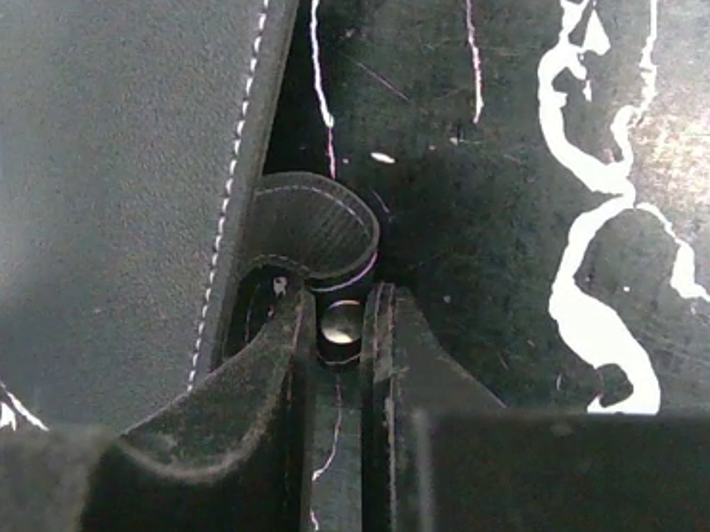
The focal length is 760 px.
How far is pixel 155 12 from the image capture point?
0.412ft

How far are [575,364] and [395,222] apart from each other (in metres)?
0.046

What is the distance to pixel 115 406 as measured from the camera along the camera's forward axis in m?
0.159

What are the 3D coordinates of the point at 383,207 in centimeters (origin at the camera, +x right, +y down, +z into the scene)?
(0.6, -1.1, 14.5)

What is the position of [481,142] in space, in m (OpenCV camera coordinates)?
(0.023, -0.023, 0.135)

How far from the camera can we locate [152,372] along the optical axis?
15.5 centimetres

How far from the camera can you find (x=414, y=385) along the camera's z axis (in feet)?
0.305

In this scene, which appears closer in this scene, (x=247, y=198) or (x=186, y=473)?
(x=186, y=473)

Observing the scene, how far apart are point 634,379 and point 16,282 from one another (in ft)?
0.420

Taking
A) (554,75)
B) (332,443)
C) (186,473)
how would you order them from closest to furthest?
1. (186,473)
2. (554,75)
3. (332,443)

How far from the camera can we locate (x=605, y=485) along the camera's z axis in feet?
0.108

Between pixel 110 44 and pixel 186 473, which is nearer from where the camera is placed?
pixel 186 473

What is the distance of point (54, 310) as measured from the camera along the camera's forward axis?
0.159 metres

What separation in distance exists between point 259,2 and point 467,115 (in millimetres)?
41

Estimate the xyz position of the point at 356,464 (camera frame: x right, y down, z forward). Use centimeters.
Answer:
(0.1, 4.5, 17.4)

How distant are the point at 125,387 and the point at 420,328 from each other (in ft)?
0.233

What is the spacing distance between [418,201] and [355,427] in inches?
2.20

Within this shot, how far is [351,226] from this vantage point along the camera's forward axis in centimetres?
14.5

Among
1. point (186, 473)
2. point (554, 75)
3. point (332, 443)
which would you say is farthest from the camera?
point (332, 443)

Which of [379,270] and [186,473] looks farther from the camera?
[379,270]

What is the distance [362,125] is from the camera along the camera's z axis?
0.139 meters

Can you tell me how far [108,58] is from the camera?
0.133 metres

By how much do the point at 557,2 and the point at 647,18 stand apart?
0.015 m
